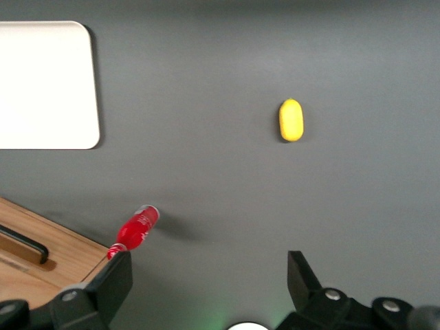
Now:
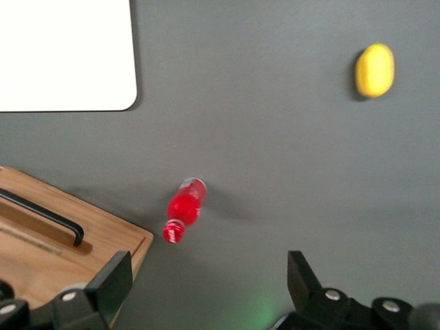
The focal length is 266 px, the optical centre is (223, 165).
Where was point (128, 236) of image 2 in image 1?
[91, 254]
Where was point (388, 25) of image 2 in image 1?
[303, 82]
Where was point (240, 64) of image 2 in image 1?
[183, 113]
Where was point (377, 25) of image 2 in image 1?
[294, 82]
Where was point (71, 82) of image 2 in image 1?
[45, 126]
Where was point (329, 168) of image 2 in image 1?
[262, 197]
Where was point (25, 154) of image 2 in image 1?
[6, 183]
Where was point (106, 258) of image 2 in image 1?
[67, 274]
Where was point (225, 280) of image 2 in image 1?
[178, 292]
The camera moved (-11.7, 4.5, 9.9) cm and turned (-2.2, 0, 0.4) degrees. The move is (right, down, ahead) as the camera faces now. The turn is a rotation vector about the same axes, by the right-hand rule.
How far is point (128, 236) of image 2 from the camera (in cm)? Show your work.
Match in image 1: (91, 254)
Lens distortion: small
Without the rotation = (91, 254) rotated by (2.2, 0, -0.4) degrees = (93, 244)
Shift in x = 93 - 128 = -35 px
Pixels from centre = 93 - 223 = -130 px
Depth = (focal length * move right - pixels from centre * move ahead) / shift = (266 * (-11.7) - (-130) * 9.9) / (-35) = (-3112.2 - (-1287)) / (-35) = -1825.2 / (-35) = 52.1 cm
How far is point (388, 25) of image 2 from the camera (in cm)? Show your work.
Match in image 1: (303, 82)
Lens distortion: small
Without the rotation = (303, 82) rotated by (2.2, 0, -0.4) degrees = (303, 70)
Shift in x = 303 - 388 = -85 px
Pixels from centre = 303 - 223 = 80 px
Depth = (focal length * move right - pixels from centre * move ahead) / shift = (266 * (-11.7) - 80 * 9.9) / (-85) = (-3112.2 - 792) / (-85) = -3904.2 / (-85) = 45.9 cm
